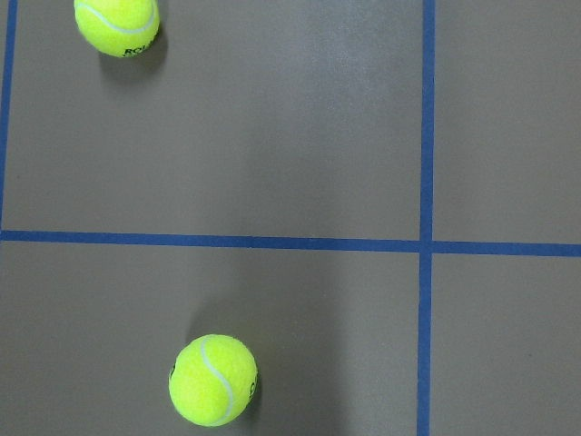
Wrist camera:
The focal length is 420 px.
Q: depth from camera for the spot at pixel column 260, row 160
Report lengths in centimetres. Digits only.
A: 37.2
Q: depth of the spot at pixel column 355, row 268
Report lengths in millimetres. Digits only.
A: 356
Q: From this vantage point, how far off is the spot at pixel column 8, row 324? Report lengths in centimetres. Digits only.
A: 39.8
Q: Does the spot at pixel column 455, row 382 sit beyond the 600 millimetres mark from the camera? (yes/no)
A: No.
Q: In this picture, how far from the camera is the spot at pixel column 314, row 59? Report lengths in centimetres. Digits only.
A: 36.9
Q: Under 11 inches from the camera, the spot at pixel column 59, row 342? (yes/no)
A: No.
